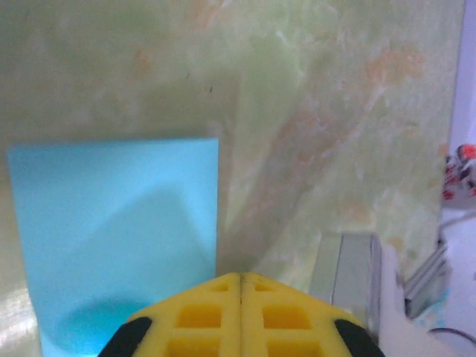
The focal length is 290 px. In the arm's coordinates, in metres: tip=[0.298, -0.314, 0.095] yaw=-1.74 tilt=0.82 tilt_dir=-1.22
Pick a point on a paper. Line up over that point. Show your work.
Paper: pixel (116, 217)
Spot straight below the gripper: (138, 218)
Offset right in the image ≈ -0.012 m
Offset up in the image ≈ 0.002 m
Image right, in the arm's axes = (cos(yaw), sin(yaw)) = (cos(-1.74), sin(-1.74)) = (-0.168, -0.986)
Image up, in the arm's axes = (-sin(yaw), cos(yaw)) = (0.986, -0.168)
Move = offset right * image right + offset up * image up = -0.012 * (-0.168, -0.986) + 0.002 * (0.986, -0.168) = (0.004, 0.011) m
Goal = tip + move = (0.298, -0.314) + (0.004, 0.011) = (0.302, -0.303) m
Distance to move = sqrt(0.004^2 + 0.011^2) = 0.012 m
Lined up before the move (within 0.02 m)? 0.012 < 0.02, so yes
